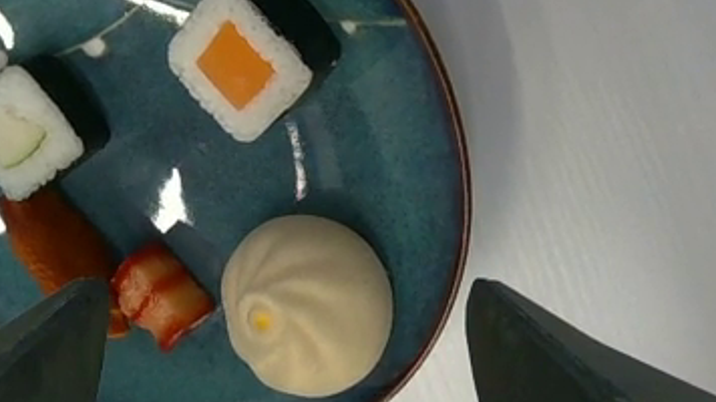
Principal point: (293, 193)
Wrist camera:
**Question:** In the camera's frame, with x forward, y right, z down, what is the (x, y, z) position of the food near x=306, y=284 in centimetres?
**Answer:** (23.6, 0.4, 2.7)

